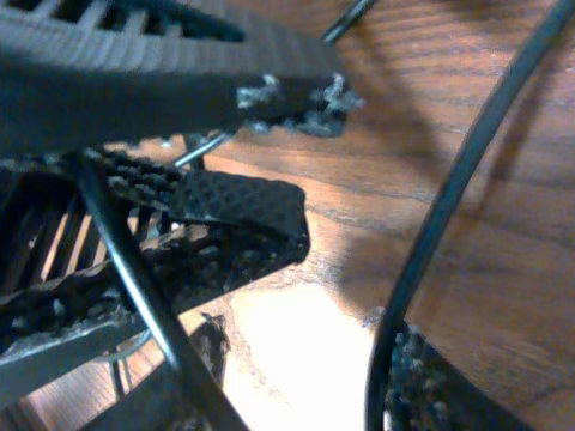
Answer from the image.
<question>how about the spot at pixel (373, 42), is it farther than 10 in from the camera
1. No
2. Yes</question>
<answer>1</answer>
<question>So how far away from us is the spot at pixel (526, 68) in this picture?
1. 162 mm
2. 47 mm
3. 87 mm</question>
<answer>3</answer>
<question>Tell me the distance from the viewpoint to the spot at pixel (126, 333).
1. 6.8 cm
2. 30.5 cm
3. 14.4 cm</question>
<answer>1</answer>
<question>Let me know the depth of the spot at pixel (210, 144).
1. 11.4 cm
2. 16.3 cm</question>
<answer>2</answer>
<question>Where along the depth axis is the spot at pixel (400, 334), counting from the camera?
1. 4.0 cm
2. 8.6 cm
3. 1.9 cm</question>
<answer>2</answer>
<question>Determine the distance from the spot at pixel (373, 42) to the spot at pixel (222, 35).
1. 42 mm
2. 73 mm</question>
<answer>2</answer>
